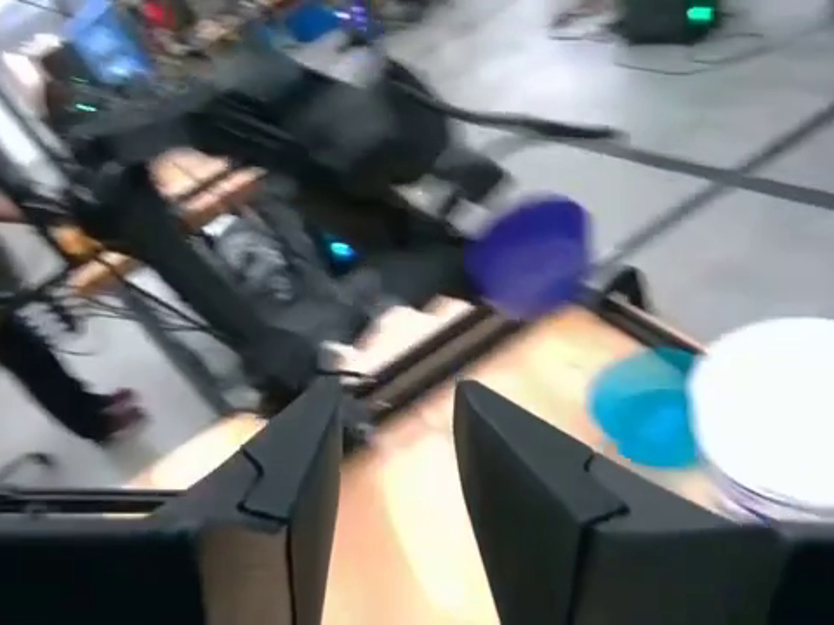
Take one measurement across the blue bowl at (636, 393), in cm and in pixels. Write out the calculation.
Actual size ≈ 10.9 cm
Opposite edges: (641, 355), (645, 465)
Size in pixels = √((645 − 641)² + (465 − 355)²) = 110 px
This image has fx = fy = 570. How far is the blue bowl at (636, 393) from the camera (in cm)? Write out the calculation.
Depth = focal length × actual size / size in pixels = 570 × 10.9 / 110 = 56.5 cm
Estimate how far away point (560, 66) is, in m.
3.437
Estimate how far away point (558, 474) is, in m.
0.069
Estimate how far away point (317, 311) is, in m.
2.215
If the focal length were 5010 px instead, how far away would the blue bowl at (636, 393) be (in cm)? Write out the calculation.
Depth = focal length × actual size / size in pixels = 5010 × 10.9 / 110 = 496.4 cm
